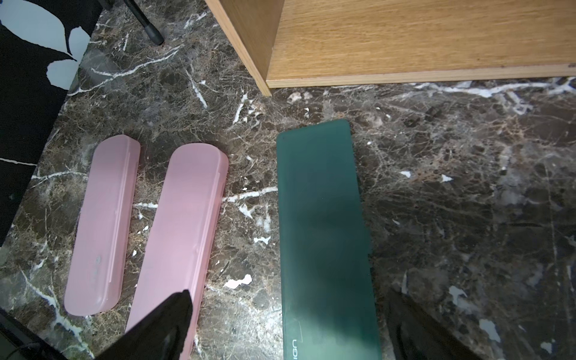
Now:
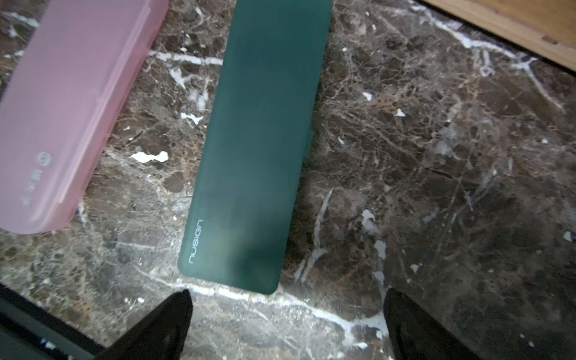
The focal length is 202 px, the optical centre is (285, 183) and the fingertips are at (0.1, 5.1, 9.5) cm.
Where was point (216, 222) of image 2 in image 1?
[308, 339]
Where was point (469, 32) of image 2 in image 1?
[483, 84]
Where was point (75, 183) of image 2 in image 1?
[192, 322]
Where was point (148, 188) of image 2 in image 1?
[242, 310]
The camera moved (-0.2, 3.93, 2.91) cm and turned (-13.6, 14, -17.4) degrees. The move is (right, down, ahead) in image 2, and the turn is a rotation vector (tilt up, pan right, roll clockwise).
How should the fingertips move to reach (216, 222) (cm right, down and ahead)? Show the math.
In image 1: (308, 339)
Lens distortion: small, but non-square pixels can throw off triangulation
Estimated depth ≈ 13.2 cm
Right of the camera = (x - centre x) * depth / focal length = (216 - 285) * 13.2 / 202 = -4.5 cm
Down from the camera = (y - centre y) * depth / focal length = (222 - 183) * 13.2 / 202 = 2.5 cm
Offset = (right, down, depth) - fingertips = (-4.5, 2.5, 13.2) - (0.1, 5.1, 9.5) = (-4.6, -2.6, 3.7) cm
Would closing now pinch that exact spot? no
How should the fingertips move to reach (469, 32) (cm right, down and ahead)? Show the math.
In image 1: (483, 84)
Lens distortion: small
With the camera's turn undone = (483, 84) rotated by (13.6, -14, 17.4) degrees = (442, 100)
Parallax in y = 100 - 32 = 68 px
Pixels from centre = 100 - 183 = -83 px
Depth = (focal length * move down - pixels from centre * move ahead) / parallax = (202 * 3.93 - (-83) * 2.91) / 68 = (793.86 - (-241.53)) / 68 = 1035.39 / 68 = 15.2 cm
Right of the camera ≈ 13.9 cm
Down from the camera ≈ -10.6 cm
Offset = (right, down, depth) - fingertips = (13.9, -10.6, 15.2) - (0.1, 5.1, 9.5) = (13.8, -15.7, 5.7) cm
Would closing now pinch that exact spot? no
